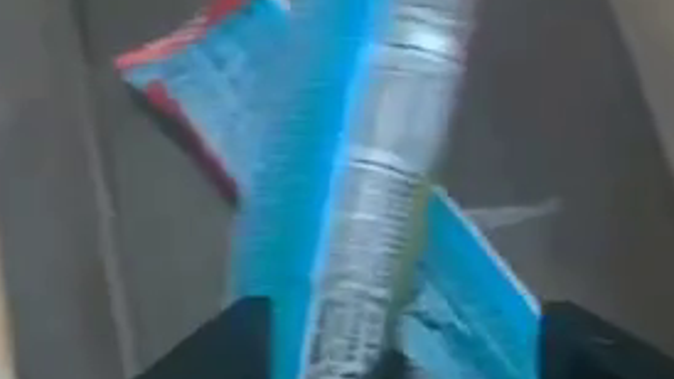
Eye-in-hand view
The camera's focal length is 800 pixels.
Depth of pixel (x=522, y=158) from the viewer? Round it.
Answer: Around 18 cm.
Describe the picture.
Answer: A blurry close-up shows shiny blue and silver-white packaging with printed text, lying over a blue packet with red edges on a dark grey surface, with black gripper fingers at the bottom.
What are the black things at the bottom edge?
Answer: The gripper's fingers
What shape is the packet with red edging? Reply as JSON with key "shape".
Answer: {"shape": "flat, with straight edges and a pointed corner"}
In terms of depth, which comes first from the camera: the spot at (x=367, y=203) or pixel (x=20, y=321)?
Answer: The spot at (x=367, y=203).
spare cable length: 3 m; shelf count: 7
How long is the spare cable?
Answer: 3 m
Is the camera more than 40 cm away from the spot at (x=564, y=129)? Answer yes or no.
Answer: No.
